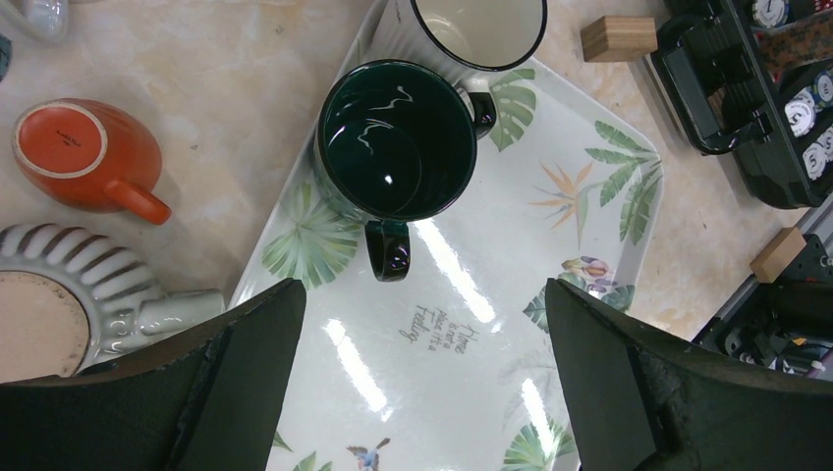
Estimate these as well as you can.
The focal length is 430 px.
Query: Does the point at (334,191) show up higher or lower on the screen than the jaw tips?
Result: The point at (334,191) is higher in the photo.
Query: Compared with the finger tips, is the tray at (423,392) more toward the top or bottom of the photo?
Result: The tray at (423,392) is nearer the bottom of the photo than the finger tips.
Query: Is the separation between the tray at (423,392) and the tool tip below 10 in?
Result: Yes.
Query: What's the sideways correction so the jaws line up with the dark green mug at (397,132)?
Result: 0.8 in to the left, roughly.
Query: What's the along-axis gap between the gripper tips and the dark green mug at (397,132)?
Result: Something like 6.8 in.
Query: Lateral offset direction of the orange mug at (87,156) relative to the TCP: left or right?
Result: Going by the photo, left.
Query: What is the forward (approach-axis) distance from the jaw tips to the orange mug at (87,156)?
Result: 3.3 in forward.
